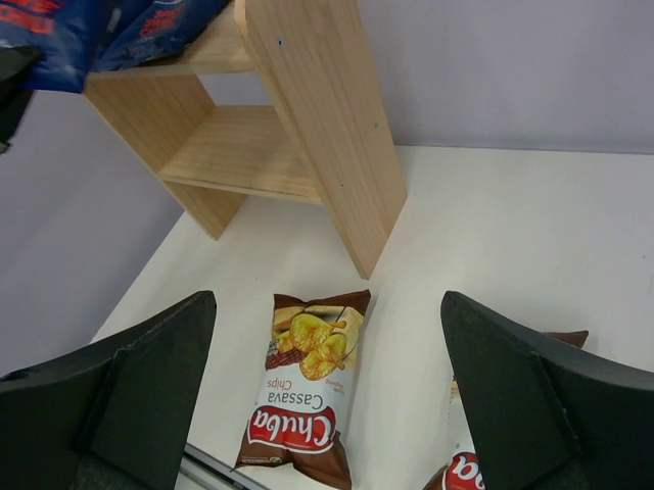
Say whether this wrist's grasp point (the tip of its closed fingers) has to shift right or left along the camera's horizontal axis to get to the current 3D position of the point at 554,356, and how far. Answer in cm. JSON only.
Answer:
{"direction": "right", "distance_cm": 5.0}

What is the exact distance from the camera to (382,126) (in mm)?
643

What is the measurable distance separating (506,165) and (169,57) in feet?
1.993

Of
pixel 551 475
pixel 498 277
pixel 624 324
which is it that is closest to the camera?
pixel 551 475

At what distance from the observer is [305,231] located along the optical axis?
834 millimetres

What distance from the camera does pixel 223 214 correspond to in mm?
906

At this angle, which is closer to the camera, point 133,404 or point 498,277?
point 133,404

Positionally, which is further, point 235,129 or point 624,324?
point 235,129

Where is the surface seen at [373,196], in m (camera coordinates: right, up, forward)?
(0.070, 0.088, 0.665)

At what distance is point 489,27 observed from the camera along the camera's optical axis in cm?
62.4

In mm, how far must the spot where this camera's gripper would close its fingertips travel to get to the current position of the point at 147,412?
71

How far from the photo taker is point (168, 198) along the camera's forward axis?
39.77 inches

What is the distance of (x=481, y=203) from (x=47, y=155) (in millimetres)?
823

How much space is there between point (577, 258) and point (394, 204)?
1.021 feet

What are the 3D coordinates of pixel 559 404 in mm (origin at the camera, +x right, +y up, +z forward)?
(43, -29, 74)

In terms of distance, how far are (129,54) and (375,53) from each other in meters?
0.474

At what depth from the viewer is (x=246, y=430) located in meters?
0.564

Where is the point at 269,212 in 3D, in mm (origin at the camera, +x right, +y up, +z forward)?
(-139, 82, 903)

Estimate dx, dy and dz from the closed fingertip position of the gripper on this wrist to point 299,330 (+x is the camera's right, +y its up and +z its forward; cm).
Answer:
(-4.5, -10.3, 45.9)

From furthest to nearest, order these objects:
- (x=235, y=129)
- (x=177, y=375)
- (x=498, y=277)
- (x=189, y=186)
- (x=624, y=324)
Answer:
1. (x=189, y=186)
2. (x=235, y=129)
3. (x=498, y=277)
4. (x=624, y=324)
5. (x=177, y=375)

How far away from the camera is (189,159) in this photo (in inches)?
28.94

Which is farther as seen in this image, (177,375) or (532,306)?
(532,306)

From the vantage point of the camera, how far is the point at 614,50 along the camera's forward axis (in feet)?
1.915

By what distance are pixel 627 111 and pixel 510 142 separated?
0.628 ft

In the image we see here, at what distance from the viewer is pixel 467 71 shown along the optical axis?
701mm

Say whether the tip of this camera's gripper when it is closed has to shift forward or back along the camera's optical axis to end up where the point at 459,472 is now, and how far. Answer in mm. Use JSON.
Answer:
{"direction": "forward", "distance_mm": 288}

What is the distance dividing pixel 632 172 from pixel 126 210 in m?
1.012
